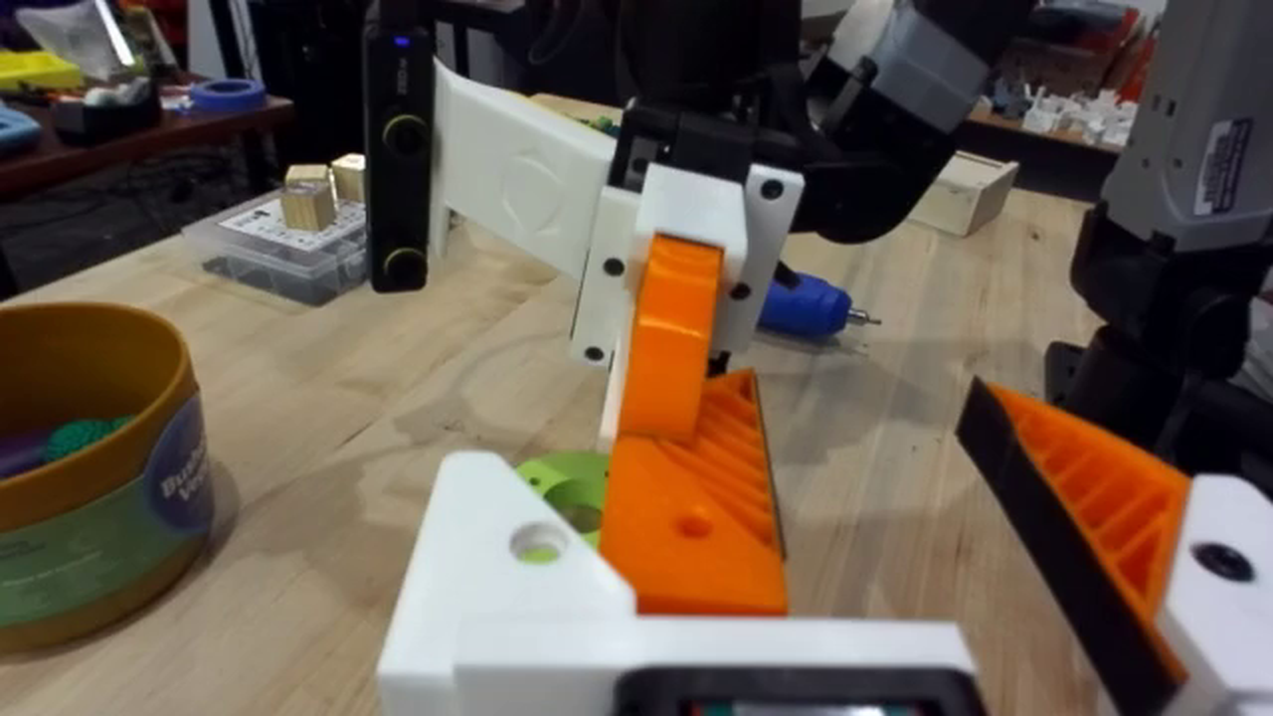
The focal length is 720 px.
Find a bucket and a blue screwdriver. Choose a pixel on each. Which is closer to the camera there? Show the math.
Bucket: pixel (90, 496), depth: about 27.1 cm
Blue screwdriver: pixel (808, 309), depth: about 52.2 cm
Depths: 27.1 < 52.2
Closer: bucket
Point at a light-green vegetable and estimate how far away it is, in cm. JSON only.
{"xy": [567, 488], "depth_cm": 36.6}
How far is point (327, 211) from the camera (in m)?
0.555
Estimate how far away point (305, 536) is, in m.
0.362
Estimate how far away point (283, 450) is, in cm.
40.9
